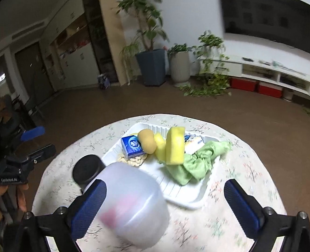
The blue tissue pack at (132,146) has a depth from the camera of 0.334 m.
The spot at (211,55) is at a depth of 1.449 m.
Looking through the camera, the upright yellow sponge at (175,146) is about 0.244 m away.
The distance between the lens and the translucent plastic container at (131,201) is 0.154 m.
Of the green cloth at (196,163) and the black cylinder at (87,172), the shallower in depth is the black cylinder.
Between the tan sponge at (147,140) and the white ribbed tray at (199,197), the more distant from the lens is the tan sponge.
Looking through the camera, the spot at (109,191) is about 0.172 m away.
